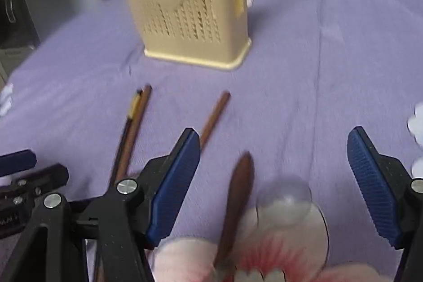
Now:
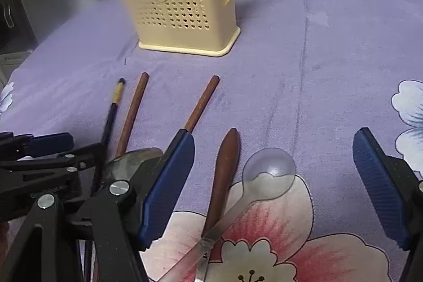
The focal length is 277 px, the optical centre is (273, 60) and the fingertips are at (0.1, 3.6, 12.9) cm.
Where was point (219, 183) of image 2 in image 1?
[232, 211]
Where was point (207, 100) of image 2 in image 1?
[217, 117]
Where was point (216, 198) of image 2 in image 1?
[229, 226]
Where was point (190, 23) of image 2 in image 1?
[200, 34]
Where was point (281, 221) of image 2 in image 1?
[295, 249]
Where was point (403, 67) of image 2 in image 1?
[416, 88]
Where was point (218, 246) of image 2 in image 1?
[231, 274]
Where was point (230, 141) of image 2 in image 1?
[242, 165]
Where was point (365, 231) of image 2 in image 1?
[378, 259]
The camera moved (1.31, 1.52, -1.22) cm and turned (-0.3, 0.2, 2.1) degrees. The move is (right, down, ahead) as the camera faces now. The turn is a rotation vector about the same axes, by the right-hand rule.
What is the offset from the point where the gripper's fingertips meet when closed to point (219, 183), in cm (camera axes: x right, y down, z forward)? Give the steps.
Same point in image 1: (232, 211)
Lens distortion: too large to triangulate
Depth by eye ≈ 17.9 cm
Right of the camera ≈ -3.8 cm
Down from the camera ≈ 8.7 cm
From the fingertips = (right, down, depth) - fingertips = (-3.8, 8.7, 17.9) - (0.1, 3.6, 12.9) = (-3.9, 5.1, 5.0) cm
Between the fingers? no
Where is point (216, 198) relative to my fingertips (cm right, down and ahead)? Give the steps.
Same point in image 1: (229, 226)
Lens distortion: too large to triangulate
Depth by eye ≈ 17.1 cm
Right of the camera ≈ -3.9 cm
Down from the camera ≈ 9.5 cm
From the fingertips = (right, down, depth) - fingertips = (-3.9, 9.5, 17.1) - (0.1, 3.6, 12.9) = (-4.0, 5.9, 4.2) cm
Between the fingers? no
